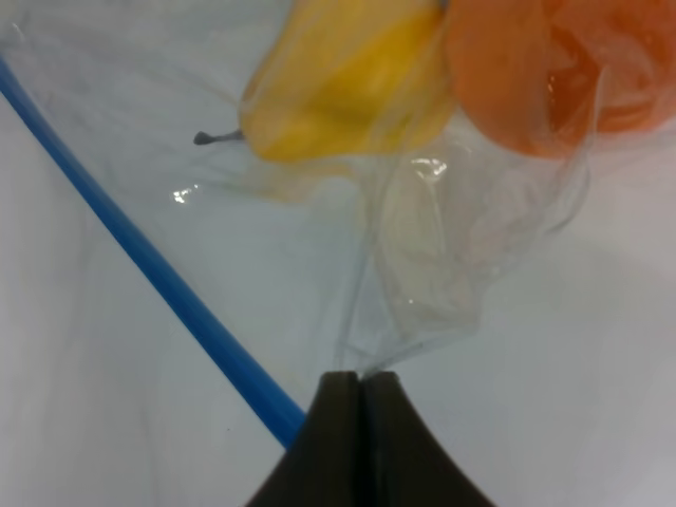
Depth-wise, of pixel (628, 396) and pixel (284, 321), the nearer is pixel (628, 396).
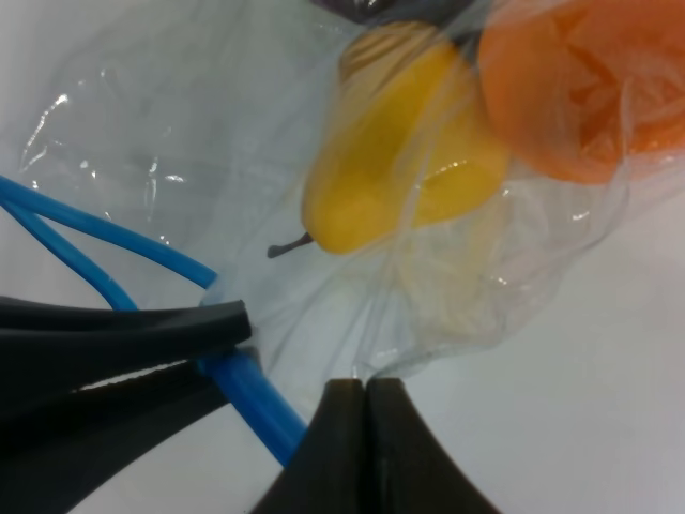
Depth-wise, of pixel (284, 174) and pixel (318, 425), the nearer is pixel (318, 425).
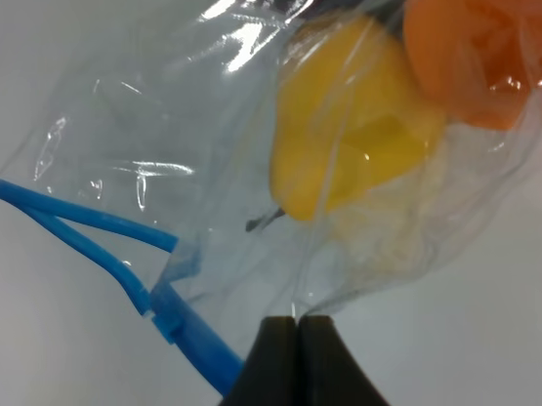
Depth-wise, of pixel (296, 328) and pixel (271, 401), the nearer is pixel (271, 401).
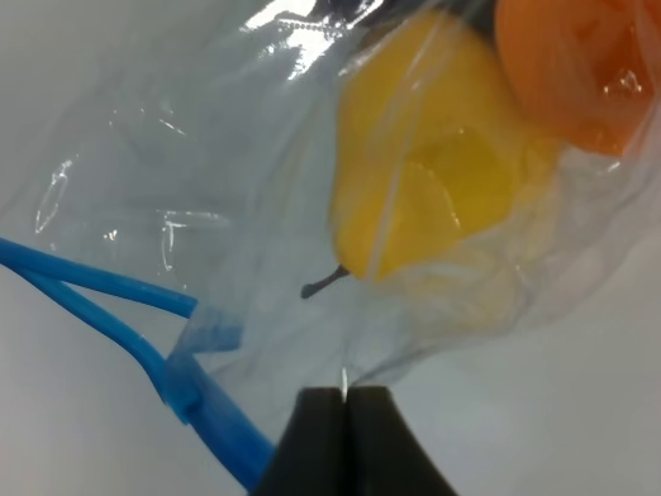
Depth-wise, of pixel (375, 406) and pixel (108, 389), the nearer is pixel (375, 406).
